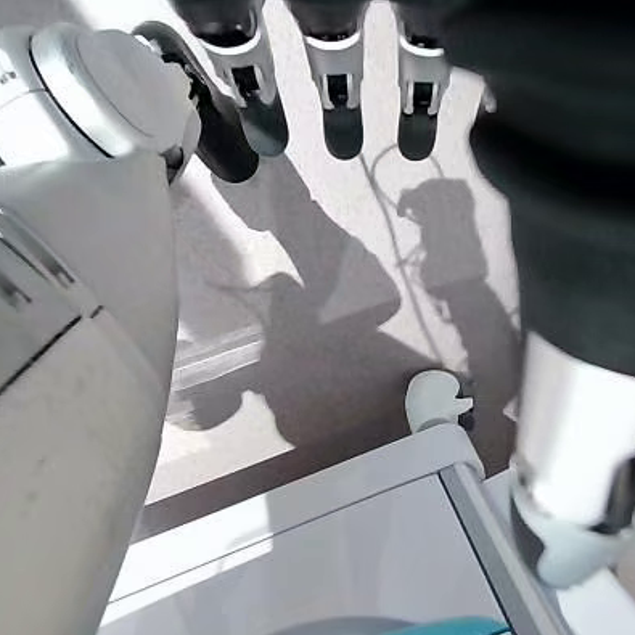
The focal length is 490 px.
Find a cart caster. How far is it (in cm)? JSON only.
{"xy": [431, 399], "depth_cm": 77.6}
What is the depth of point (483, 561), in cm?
53.6
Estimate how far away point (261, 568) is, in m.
0.591
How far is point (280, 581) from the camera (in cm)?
56.9
